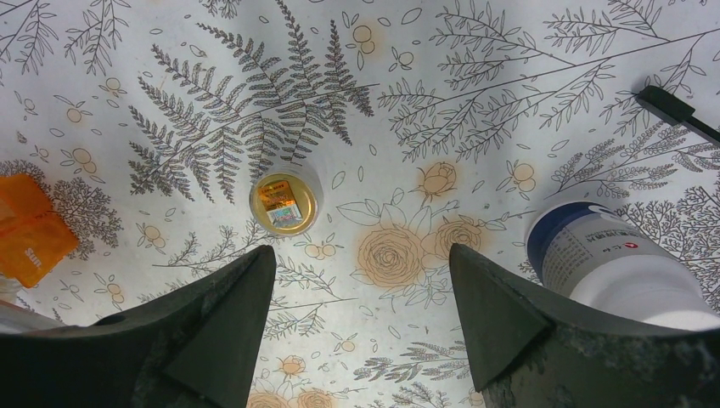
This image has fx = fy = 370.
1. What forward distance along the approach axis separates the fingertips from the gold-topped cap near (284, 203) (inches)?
1.9 inches
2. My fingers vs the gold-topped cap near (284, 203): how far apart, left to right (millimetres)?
left: 43 millimetres
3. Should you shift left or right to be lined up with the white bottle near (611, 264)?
right
